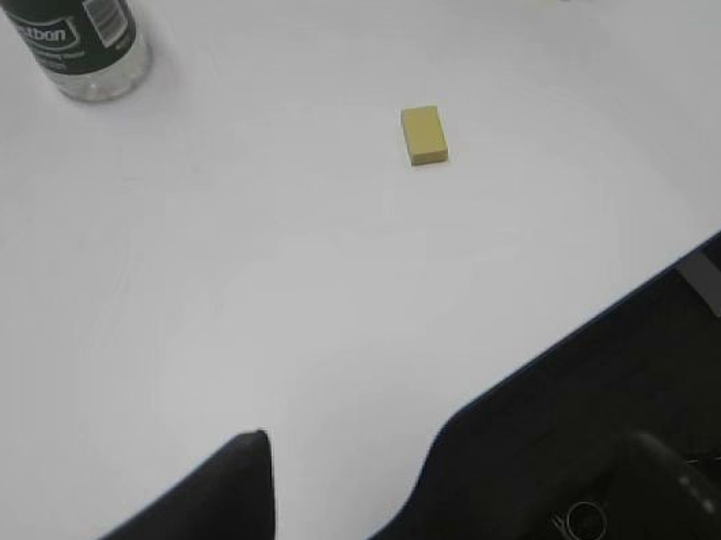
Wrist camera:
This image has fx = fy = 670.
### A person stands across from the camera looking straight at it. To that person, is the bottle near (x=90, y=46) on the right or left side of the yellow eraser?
right

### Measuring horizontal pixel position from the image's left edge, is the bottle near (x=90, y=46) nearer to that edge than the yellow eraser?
yes

